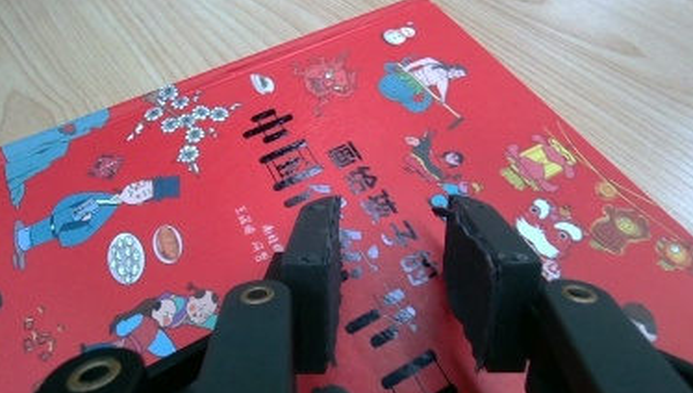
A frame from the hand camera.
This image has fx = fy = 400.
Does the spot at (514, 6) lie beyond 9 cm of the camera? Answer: yes
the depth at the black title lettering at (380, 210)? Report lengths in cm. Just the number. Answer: 12.2
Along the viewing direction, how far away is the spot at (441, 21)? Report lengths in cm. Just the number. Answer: 17.0
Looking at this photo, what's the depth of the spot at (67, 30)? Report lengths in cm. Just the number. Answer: 19.9
